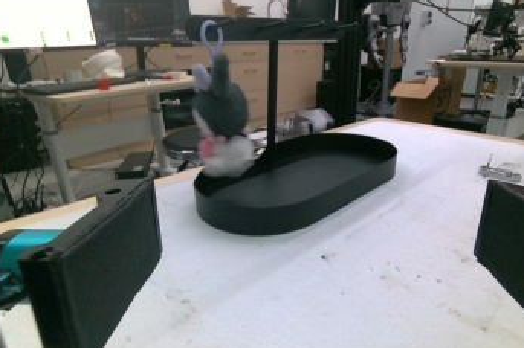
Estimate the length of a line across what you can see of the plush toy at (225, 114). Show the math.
Physical size ~ 5.9 cm
Edge pixels: (194, 119), (248, 111)
Apparent size = sqrt((248 - 194)**2 + (119 - 111)**2) = 55 px
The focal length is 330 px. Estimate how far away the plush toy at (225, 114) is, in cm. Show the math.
Distance from the camera = focal length * physical size / apparent size = 330 * 5.9 / 55 = 35.4 cm
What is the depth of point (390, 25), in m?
3.402
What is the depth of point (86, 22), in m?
1.490
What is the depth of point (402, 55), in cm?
358.9
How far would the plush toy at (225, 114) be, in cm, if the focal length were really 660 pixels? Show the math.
Distance from the camera = focal length * physical size / apparent size = 660 * 5.9 / 55 = 70.8 cm
